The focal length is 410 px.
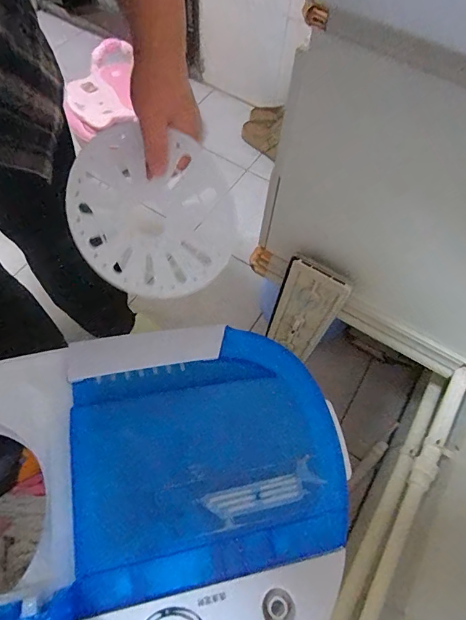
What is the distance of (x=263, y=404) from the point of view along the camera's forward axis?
1.390 feet

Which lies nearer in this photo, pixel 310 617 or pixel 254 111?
pixel 310 617

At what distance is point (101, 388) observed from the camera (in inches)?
16.80

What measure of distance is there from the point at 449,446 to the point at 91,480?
54.8cm

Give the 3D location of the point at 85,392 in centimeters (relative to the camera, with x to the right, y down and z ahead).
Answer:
(-15.3, 8.6, 42.1)

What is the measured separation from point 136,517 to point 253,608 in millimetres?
124

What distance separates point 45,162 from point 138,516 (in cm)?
40.3

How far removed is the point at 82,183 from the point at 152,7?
0.558 feet

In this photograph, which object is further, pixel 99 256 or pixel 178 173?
pixel 99 256

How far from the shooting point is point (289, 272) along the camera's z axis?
689 mm

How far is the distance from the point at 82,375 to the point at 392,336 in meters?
0.534

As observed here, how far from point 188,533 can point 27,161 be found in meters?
0.428

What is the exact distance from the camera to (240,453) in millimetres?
398

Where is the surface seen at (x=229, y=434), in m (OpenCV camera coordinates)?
(-0.003, 0.125, 0.407)

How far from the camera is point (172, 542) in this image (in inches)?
14.10

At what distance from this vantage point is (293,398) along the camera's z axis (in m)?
0.429

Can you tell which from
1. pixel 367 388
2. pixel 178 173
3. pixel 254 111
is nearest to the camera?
pixel 178 173

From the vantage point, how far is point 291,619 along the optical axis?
33.0 cm

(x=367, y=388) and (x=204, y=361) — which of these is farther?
(x=367, y=388)

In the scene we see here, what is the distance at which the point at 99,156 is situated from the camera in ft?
1.319

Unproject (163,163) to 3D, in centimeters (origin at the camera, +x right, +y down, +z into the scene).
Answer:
(-6.7, -14.2, 39.3)

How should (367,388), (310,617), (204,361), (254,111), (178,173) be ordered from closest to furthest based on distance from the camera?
(310,617) → (178,173) → (204,361) → (367,388) → (254,111)

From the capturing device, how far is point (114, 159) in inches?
15.81
